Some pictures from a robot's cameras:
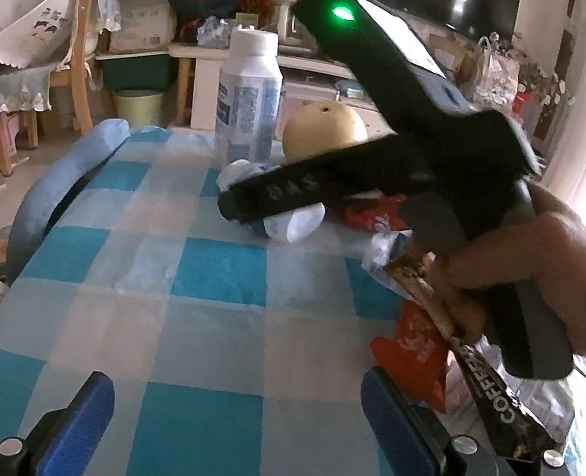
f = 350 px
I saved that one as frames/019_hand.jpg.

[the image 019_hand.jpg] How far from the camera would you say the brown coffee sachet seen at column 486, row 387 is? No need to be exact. Estimated at 143 mm.
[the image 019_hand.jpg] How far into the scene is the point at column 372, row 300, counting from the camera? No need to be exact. Depth: 219 mm.
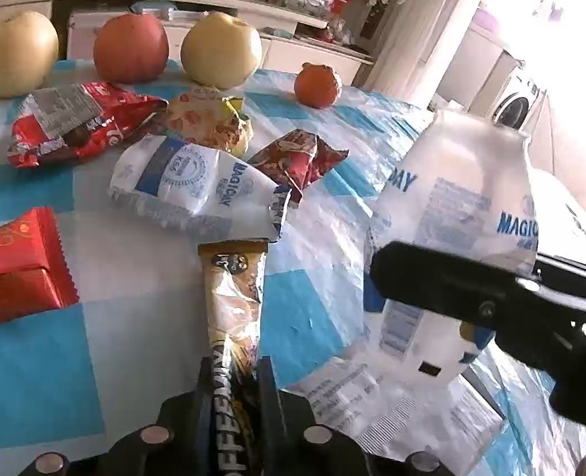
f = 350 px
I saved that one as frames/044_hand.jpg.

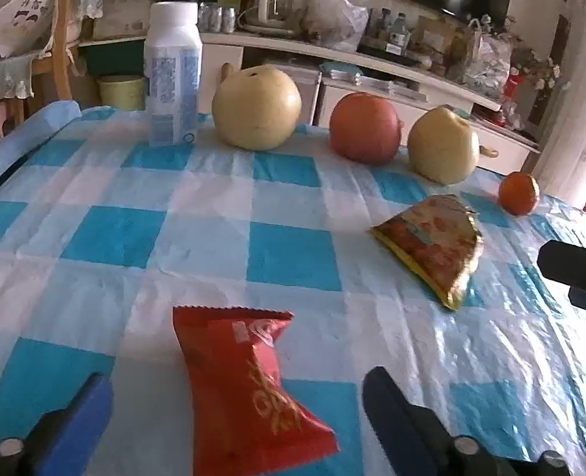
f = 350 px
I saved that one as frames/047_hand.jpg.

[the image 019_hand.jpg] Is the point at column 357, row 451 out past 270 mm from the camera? No.
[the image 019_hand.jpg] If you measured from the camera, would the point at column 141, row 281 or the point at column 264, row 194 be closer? The point at column 264, row 194 is the nearer one.
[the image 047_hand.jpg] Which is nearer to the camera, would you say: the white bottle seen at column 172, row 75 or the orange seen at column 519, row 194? The white bottle, I think.
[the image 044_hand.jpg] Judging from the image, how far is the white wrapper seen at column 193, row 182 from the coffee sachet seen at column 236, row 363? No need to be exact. Roughly 98 mm.
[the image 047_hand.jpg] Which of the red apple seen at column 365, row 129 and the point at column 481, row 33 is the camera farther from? That would be the point at column 481, row 33.
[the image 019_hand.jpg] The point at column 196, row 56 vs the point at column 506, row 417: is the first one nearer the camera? No.
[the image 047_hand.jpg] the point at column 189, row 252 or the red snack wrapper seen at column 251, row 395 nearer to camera Going with the red snack wrapper seen at column 251, row 395.
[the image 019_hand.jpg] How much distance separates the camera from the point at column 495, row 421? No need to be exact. The camera is 133 mm from the point at column 495, row 421.
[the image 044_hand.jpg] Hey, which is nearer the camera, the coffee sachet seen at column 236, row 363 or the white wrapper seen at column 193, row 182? The coffee sachet is in front.
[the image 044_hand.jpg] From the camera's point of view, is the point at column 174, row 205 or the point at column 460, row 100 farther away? The point at column 460, row 100 is deeper.
